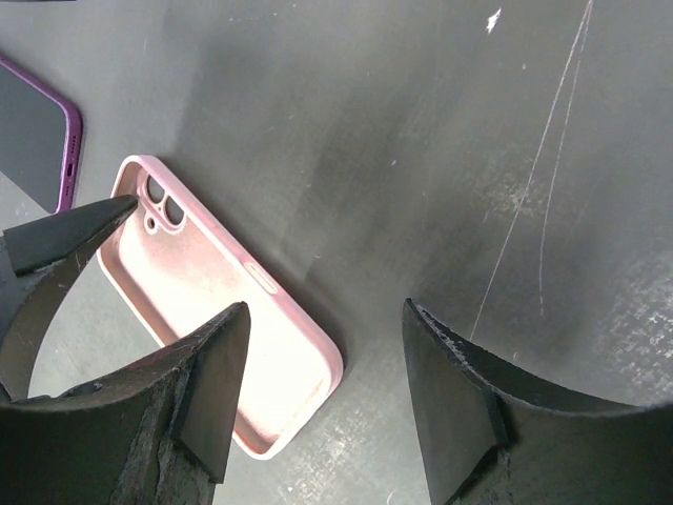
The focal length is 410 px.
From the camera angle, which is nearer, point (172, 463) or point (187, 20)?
point (172, 463)

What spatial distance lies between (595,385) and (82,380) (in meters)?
0.308

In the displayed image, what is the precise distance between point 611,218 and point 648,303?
0.085 feet

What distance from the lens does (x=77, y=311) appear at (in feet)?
0.901

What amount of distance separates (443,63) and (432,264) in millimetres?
66

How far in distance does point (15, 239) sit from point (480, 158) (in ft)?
0.631

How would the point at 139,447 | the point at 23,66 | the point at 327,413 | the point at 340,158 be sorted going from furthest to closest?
the point at 23,66 > the point at 327,413 > the point at 340,158 > the point at 139,447

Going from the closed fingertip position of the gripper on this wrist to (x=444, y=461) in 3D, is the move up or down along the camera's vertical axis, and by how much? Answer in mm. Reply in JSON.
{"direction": "down", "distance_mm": 28}

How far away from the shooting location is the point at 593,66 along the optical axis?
0.113 meters

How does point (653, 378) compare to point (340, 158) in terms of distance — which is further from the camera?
point (340, 158)

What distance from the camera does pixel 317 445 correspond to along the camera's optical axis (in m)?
0.185

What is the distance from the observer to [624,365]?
0.395ft

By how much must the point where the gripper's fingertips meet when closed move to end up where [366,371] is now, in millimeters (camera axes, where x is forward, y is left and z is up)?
(17, -16, -27)

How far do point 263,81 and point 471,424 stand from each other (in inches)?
5.86

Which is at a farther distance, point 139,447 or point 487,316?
point 487,316

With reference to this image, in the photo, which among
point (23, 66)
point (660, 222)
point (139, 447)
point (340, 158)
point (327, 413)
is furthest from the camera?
point (23, 66)

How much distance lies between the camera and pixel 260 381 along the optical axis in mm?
192

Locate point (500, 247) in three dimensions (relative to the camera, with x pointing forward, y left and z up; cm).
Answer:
(13.3, -5.3, 0.3)

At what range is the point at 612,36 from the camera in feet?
0.359

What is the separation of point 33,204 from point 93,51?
4.82 inches

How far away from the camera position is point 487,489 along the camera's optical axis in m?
0.072

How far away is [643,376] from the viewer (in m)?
0.118

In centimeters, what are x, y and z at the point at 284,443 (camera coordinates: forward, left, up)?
(18.4, 2.3, -8.4)

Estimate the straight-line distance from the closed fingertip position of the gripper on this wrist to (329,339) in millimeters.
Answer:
23

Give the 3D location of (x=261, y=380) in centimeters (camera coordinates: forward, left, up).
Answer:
(19.2, 3.5, -5.8)

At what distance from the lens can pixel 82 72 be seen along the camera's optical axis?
22.9 centimetres

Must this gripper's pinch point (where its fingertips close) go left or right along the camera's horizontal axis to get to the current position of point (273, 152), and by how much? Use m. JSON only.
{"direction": "left", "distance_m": 0.022}
